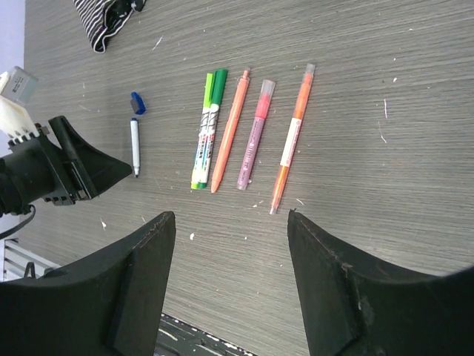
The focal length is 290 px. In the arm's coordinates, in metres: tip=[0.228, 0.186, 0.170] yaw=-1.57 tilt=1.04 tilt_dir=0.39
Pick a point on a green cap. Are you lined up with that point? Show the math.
Green cap: at (221, 73)
Where the gripper would land if lowered vertically: (320, 206)
Error right in the picture ≈ -0.107 m
Error up in the picture ≈ 0.150 m
Picture right, in the arm's axes = (cos(yaw), sin(yaw)) = (cos(-1.57), sin(-1.57)) = (0.001, -1.000)
Picture up, in the arm's axes = (-sin(yaw), cos(yaw)) = (1.000, 0.001)
Move = error right × picture right + error up × picture up = -0.107 × (0.001, -1.000) + 0.150 × (1.000, 0.001) = (0.150, 0.107) m
Goal = tip + move = (0.228, 0.186) + (0.150, 0.107) = (0.378, 0.293) m
Distance to move = √(0.150² + 0.107²) = 0.184 m
Lined up (within 0.02 m)? 0.184 ≥ 0.02, so no
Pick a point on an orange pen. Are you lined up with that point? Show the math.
Orange pen: at (292, 139)
Where the gripper would land if lowered vertically: (320, 206)
Error right in the picture ≈ -0.024 m
Error up in the picture ≈ 0.067 m
Picture right, in the arm's axes = (cos(yaw), sin(yaw)) = (cos(-1.57), sin(-1.57)) = (0.001, -1.000)
Picture up, in the arm's axes = (-sin(yaw), cos(yaw)) = (1.000, 0.001)
Move = error right × picture right + error up × picture up = -0.024 × (0.001, -1.000) + 0.067 × (1.000, 0.001) = (0.067, 0.024) m
Goal = tip + move = (0.228, 0.186) + (0.067, 0.024) = (0.295, 0.210) m
Distance to move = √(0.067² + 0.024²) = 0.071 m
Lined up (within 0.02 m)? 0.071 ≥ 0.02, so no
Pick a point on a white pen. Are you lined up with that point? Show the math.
White pen: at (134, 122)
Where the gripper would land if lowered vertically: (320, 206)
Error right in the picture ≈ -0.260 m
Error up in the picture ≈ 0.115 m
Picture right, in the arm's axes = (cos(yaw), sin(yaw)) = (cos(-1.57), sin(-1.57)) = (0.001, -1.000)
Picture up, in the arm's axes = (-sin(yaw), cos(yaw)) = (1.000, 0.001)
Move = error right × picture right + error up × picture up = -0.260 × (0.001, -1.000) + 0.115 × (1.000, 0.001) = (0.115, 0.260) m
Goal = tip + move = (0.228, 0.186) + (0.115, 0.260) = (0.343, 0.446) m
Distance to move = √(0.115² + 0.260²) = 0.284 m
Lined up (within 0.02 m)? 0.284 ≥ 0.02, so no
